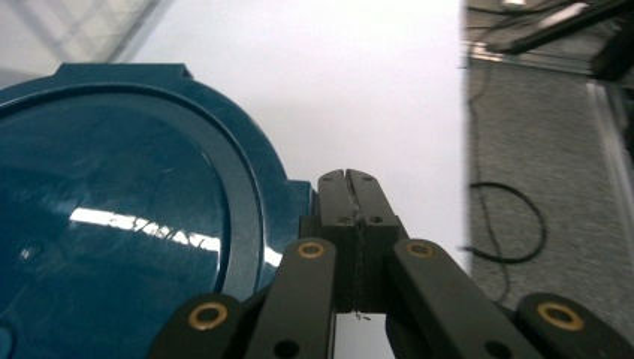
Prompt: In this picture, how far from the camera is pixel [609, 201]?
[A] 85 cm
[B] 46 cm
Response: [A] 85 cm

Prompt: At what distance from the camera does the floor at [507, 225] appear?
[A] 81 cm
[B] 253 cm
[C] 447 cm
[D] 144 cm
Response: [A] 81 cm

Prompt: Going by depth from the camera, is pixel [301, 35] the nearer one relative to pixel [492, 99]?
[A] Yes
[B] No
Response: [A] Yes

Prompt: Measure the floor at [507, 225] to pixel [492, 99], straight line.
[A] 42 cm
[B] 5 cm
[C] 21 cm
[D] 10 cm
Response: [A] 42 cm

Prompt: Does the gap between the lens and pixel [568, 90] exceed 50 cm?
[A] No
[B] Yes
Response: [B] Yes

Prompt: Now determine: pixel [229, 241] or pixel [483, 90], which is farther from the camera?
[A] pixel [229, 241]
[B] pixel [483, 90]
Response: [B] pixel [483, 90]

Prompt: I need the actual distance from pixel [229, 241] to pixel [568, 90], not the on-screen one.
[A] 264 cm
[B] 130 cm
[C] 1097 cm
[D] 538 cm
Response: [B] 130 cm

